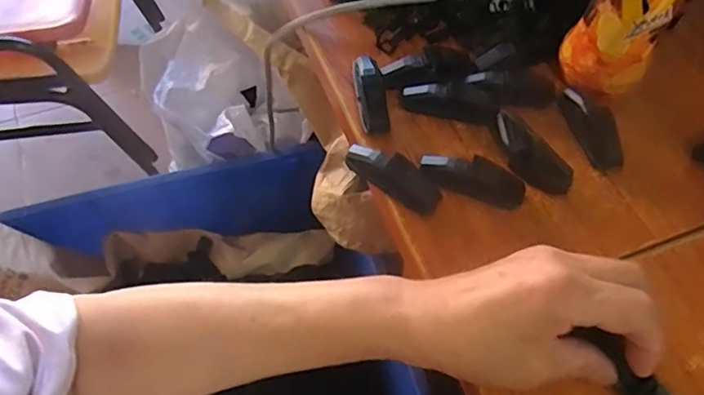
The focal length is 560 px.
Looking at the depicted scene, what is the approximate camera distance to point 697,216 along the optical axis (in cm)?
39.1

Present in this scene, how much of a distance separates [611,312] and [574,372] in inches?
1.91

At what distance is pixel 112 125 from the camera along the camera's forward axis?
0.92 metres

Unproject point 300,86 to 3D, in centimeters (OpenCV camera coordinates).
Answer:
(-6.6, -14.3, 71.2)

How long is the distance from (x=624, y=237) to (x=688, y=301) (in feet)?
0.18

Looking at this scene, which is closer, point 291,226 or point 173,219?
point 173,219

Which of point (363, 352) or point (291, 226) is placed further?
point (291, 226)

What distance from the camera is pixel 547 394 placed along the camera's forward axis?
326 millimetres

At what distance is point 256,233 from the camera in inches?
35.92

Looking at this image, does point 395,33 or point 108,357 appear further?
point 395,33

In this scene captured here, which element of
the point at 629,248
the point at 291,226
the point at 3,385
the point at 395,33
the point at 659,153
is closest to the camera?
the point at 3,385

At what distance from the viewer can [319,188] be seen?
606 mm

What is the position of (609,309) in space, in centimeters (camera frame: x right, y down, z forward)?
(12.8, 5.6, 27.6)

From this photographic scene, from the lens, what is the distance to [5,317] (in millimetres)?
286

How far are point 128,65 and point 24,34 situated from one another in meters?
0.52

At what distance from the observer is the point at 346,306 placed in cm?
30.6

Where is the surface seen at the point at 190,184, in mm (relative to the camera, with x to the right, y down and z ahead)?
(-229, -19, 788)

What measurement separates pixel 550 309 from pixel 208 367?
0.20 metres

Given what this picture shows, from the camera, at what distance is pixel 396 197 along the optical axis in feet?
1.28

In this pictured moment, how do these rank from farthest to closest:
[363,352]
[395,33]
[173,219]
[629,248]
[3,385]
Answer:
[173,219]
[395,33]
[629,248]
[363,352]
[3,385]

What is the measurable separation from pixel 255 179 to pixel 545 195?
19.95 inches

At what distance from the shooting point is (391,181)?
0.39m

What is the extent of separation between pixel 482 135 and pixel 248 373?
0.24 metres
